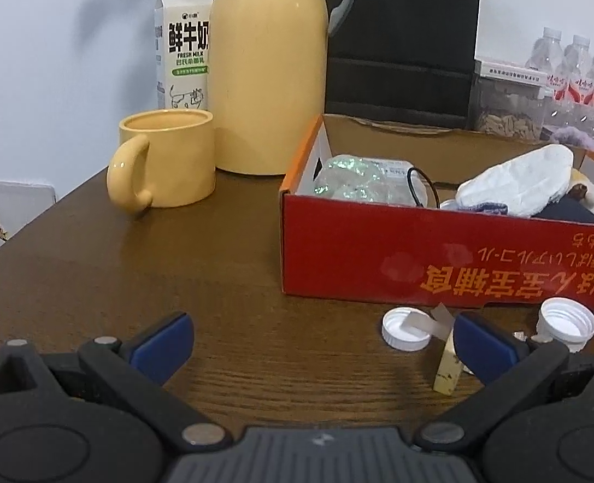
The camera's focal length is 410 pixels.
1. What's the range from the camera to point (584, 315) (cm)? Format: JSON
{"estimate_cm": 20.3}
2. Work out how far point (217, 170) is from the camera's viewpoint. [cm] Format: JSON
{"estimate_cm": 45.6}
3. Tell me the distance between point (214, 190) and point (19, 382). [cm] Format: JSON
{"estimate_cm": 34.1}
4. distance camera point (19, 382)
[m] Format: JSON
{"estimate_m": 0.079}
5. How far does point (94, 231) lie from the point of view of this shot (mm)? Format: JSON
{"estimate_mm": 327}
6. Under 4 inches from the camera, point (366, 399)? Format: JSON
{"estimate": false}
